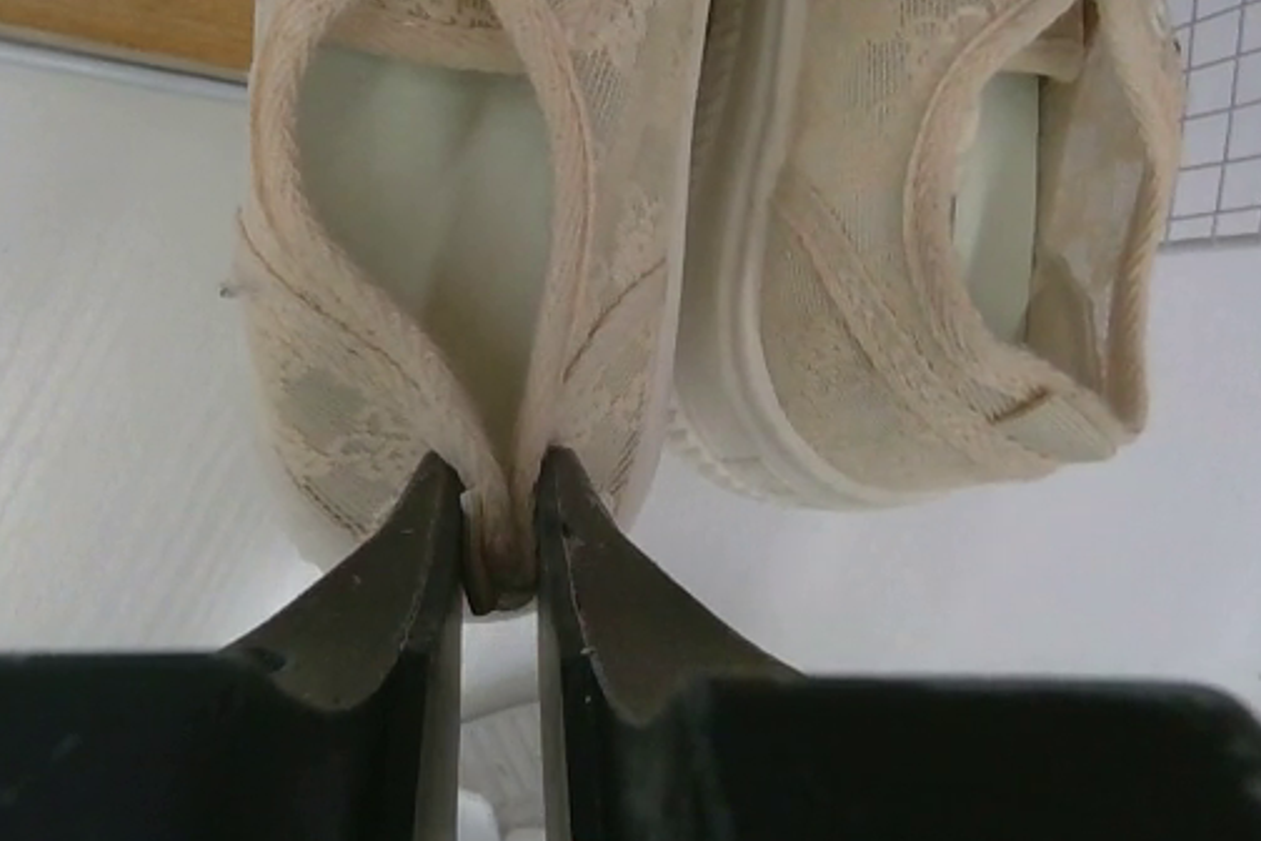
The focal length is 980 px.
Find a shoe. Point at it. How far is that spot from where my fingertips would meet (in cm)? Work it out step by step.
Where the fingertips would meet: at (505, 474), depth ≈ 14.9 cm
Shoe: at (939, 158), depth ≈ 16.1 cm
Forward = object depth - fingertip depth = 16.1 - 14.9 = 1.2 cm
Right of the fingertips ≈ 7.1 cm
Down from the fingertips ≈ -5.0 cm
Total distance = sqrt(forward^2 + right^2 + down^2) = sqrt(1.2^2 + 7.1^2 + (-5.0)^2) = 8.8 cm
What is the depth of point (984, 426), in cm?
16.5
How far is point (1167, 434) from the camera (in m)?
0.296
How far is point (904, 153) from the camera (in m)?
0.163
